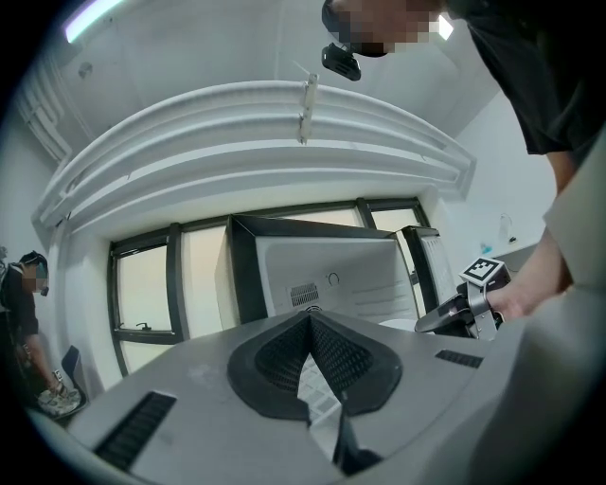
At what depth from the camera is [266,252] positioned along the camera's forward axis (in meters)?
0.128

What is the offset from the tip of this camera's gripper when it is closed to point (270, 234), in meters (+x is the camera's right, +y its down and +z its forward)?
(-0.042, -0.061, 0.023)

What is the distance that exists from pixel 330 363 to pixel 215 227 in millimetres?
1228

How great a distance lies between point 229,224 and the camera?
0.372 ft

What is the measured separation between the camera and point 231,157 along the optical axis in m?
0.794

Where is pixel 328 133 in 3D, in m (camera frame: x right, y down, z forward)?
(0.137, -0.684, 0.762)

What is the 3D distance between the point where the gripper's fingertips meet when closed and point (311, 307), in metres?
0.280

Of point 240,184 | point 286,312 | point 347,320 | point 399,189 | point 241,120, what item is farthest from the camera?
point 399,189

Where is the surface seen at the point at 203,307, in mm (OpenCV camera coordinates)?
(-750, 474, 859)

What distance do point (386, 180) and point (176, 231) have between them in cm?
180.1

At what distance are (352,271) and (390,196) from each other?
4.264 ft

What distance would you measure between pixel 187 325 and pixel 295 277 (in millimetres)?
1069

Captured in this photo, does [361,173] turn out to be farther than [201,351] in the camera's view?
Yes

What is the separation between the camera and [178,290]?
808mm

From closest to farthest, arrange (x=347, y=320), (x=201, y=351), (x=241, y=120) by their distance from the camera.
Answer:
(x=201, y=351), (x=347, y=320), (x=241, y=120)

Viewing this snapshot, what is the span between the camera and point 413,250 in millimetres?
326

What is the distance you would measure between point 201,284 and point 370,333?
119.5cm

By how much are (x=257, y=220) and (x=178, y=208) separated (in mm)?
1093

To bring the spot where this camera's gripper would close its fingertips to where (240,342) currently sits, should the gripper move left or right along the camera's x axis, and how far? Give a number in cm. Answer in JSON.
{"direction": "left", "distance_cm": 4.3}

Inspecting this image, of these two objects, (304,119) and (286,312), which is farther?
(304,119)

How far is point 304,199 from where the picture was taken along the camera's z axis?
1.107 metres

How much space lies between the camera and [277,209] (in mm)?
1127

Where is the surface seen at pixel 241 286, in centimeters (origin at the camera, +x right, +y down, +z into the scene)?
(-4.9, 3.4, 10.2)

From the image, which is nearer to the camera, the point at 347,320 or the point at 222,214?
the point at 347,320

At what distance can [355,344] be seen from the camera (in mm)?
63

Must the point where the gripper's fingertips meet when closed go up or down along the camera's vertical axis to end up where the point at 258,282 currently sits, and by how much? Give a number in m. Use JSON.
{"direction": "up", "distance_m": 0.021}

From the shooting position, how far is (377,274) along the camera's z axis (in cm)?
38.9
